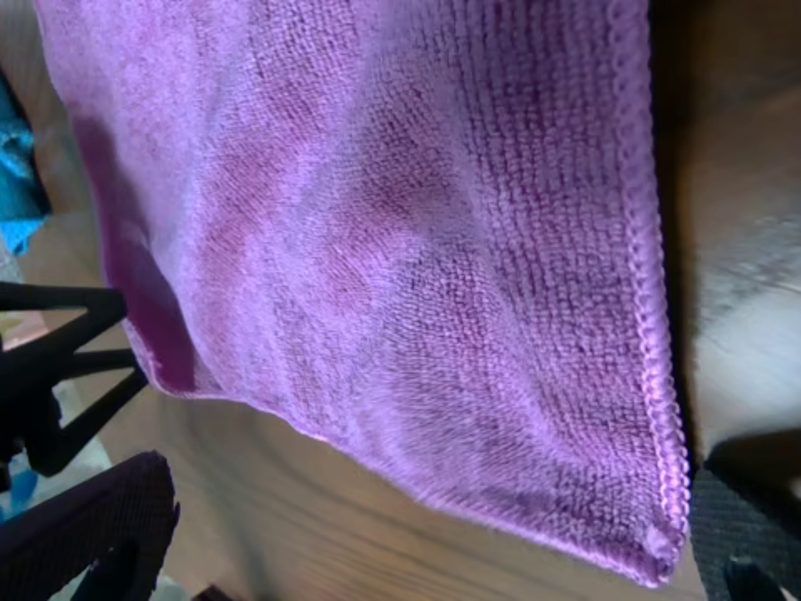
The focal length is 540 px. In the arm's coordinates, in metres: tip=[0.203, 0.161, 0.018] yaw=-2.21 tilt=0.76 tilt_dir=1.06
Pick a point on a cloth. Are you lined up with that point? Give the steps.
Cloth: at (369, 159)
Going straight down, the gripper lands at: (527, 411)
Gap right in the image ≈ -0.046 m
Gap up in the image ≈ 0.044 m
Image right, in the arm's axes = (cos(yaw), sin(yaw)) = (cos(-2.21), sin(-2.21)) = (-0.597, -0.803)
Image up, in the arm's axes = (-sin(yaw), cos(yaw)) = (0.803, -0.597)
Move = gap right × image right + gap up × image up = -0.046 × (-0.597, -0.803) + 0.044 × (0.803, -0.597) = (0.063, 0.011) m
Target = tip + move = (0.203, 0.161) + (0.063, 0.011) = (0.266, 0.172) m
Length of the move = √(0.063² + 0.011²) = 0.064 m
Lined up (within 0.02 m)? 0.064 ≥ 0.02, so no
